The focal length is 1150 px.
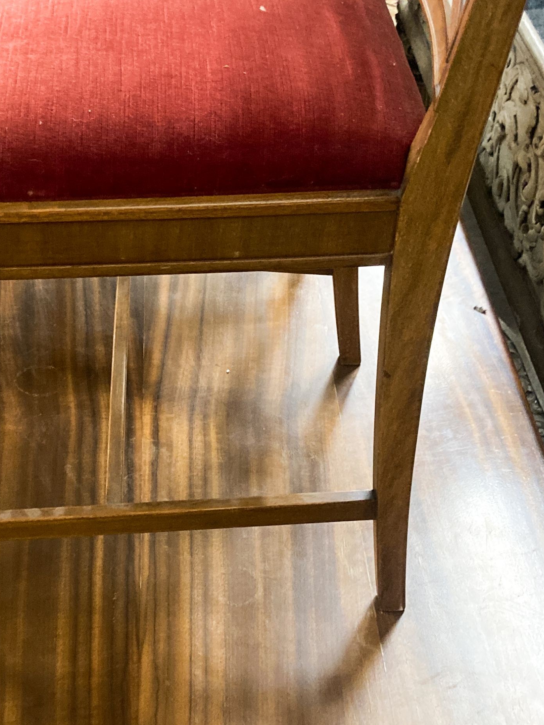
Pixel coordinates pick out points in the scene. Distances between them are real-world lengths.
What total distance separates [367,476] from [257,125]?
1.70 ft

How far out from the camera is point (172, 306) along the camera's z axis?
1431 millimetres

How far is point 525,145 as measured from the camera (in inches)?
64.1

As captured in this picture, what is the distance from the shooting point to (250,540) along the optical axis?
1145 millimetres

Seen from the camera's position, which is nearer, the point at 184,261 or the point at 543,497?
the point at 184,261

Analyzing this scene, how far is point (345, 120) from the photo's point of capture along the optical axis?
0.82 m

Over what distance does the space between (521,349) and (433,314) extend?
0.82 m

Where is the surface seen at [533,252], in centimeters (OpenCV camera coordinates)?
(34, -14, 159)

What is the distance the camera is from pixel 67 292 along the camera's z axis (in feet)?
4.78

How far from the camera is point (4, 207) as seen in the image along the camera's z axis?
0.78 meters

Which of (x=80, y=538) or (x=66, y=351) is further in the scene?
(x=66, y=351)

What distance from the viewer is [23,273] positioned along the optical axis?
2.73ft

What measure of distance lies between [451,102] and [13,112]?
30 centimetres

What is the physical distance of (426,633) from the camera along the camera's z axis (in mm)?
1077

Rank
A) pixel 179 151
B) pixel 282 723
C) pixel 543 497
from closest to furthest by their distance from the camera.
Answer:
pixel 179 151 < pixel 282 723 < pixel 543 497

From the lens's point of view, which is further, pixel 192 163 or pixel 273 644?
pixel 273 644

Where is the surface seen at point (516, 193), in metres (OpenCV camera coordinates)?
(0.34, -0.23, 1.66)

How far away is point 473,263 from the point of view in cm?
150

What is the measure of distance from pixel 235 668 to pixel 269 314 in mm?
520

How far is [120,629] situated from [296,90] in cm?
52

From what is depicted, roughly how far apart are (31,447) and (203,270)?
448mm

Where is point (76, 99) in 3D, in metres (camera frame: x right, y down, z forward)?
(-0.13, -0.18, 0.78)

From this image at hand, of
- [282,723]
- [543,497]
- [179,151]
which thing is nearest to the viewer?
[179,151]
